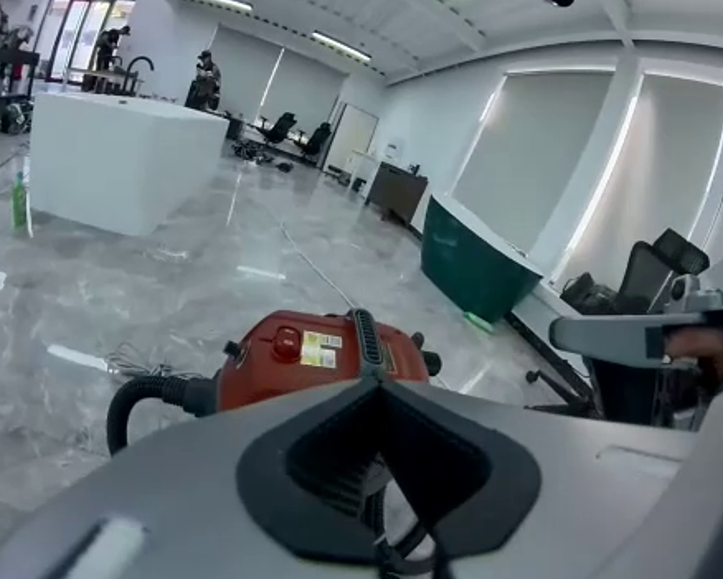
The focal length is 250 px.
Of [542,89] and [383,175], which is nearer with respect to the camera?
[542,89]

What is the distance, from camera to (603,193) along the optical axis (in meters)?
1.39

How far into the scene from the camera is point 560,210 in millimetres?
1623

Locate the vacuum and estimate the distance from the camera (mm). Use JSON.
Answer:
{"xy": [321, 348], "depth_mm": 337}

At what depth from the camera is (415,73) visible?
145.60 inches

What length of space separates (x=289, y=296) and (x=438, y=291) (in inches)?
48.13

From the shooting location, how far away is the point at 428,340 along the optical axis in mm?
1268

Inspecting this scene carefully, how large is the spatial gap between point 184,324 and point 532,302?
221.7cm

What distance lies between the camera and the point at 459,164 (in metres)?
2.87

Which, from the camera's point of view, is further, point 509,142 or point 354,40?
point 354,40

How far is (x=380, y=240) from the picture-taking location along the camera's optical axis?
97.11 inches

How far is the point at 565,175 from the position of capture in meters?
1.69

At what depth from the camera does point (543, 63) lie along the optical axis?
1668mm

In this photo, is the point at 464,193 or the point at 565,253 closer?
the point at 565,253

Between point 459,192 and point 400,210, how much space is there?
3.056ft

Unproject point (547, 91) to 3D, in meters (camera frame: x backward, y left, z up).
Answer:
(-1.741, -1.990, 2.080)

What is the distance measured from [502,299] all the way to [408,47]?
4.72 metres

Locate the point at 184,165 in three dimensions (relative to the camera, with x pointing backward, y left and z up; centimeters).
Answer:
(-120.2, 107.5, 70.7)
